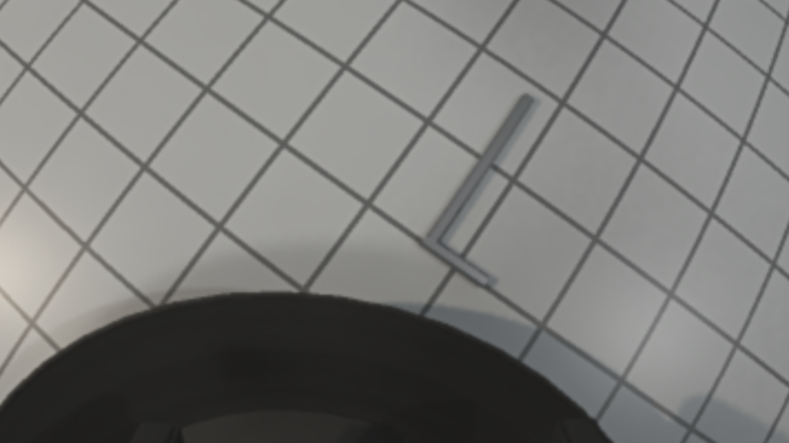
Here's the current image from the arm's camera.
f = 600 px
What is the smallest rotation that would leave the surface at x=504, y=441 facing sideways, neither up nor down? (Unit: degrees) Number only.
57
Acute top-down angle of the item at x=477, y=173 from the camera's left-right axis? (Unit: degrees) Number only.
55
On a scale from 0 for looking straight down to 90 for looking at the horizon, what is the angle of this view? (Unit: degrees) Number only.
10
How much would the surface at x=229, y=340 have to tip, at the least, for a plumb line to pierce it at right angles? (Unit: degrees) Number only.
34
